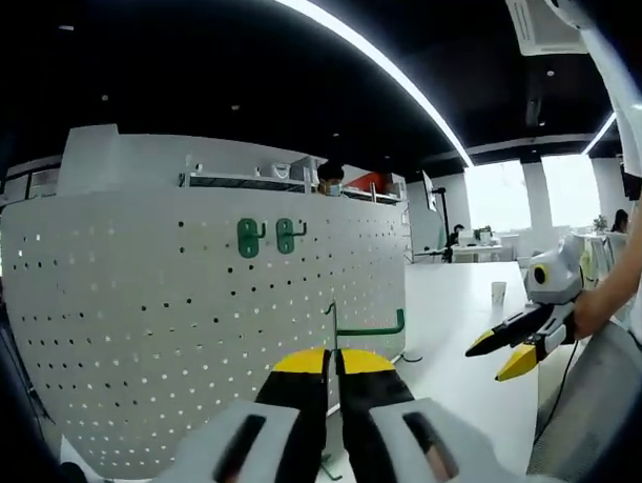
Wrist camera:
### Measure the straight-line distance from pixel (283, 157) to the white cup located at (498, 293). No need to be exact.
328 cm

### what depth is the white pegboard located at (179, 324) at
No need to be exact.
18 cm

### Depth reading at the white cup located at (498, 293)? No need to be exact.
64 cm

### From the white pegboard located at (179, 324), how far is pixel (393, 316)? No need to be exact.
42 cm

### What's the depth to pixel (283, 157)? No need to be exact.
326 cm

